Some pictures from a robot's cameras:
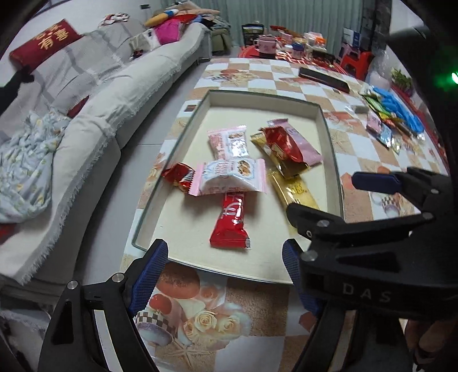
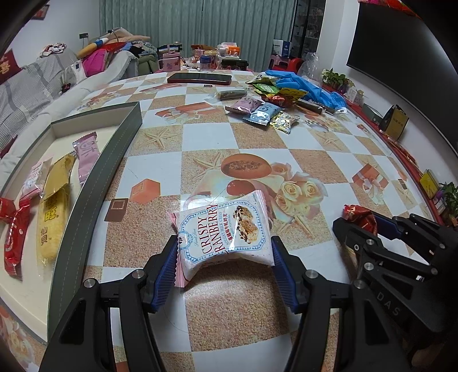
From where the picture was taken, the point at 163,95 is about 0.298 m away.
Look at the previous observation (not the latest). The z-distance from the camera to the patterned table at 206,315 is 0.145 m.
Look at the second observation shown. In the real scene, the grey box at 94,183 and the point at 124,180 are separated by 0.039 m, point to point.
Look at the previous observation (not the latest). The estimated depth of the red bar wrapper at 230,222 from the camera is 0.168 m.
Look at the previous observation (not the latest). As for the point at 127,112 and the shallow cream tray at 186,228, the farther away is the point at 127,112.
